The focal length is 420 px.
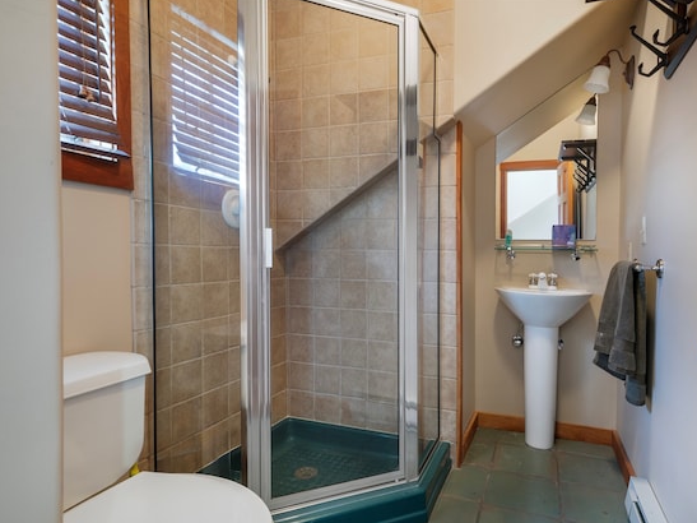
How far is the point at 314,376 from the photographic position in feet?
7.15

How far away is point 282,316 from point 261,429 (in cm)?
51

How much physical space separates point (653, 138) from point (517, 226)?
3.20 feet

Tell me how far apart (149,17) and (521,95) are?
5.57 feet

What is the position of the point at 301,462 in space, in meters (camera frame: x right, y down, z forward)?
(-0.20, 0.85, 1.79)

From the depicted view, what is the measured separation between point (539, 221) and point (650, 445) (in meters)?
1.30

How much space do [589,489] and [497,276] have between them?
3.84 feet

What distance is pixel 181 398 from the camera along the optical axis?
1659 mm

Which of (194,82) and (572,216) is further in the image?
(572,216)

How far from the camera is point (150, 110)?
157 centimetres

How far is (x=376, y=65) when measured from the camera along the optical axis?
6.15 ft

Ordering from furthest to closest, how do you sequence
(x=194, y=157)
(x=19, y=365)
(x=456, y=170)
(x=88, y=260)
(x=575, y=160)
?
1. (x=575, y=160)
2. (x=456, y=170)
3. (x=194, y=157)
4. (x=88, y=260)
5. (x=19, y=365)

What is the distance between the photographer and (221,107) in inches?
63.1

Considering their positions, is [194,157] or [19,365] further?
[194,157]

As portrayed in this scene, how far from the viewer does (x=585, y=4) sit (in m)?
1.75

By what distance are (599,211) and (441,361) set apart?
1.25m

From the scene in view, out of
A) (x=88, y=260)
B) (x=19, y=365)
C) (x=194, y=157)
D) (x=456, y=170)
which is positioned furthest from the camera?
(x=456, y=170)

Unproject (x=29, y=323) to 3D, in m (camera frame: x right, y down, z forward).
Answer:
(-0.30, 0.06, 0.40)

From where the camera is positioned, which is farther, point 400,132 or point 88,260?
point 400,132

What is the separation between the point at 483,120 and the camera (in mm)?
2180

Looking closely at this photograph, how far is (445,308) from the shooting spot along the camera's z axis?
2080mm

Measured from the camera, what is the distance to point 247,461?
1475 millimetres

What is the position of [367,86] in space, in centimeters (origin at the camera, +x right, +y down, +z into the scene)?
(9, -79, 192)
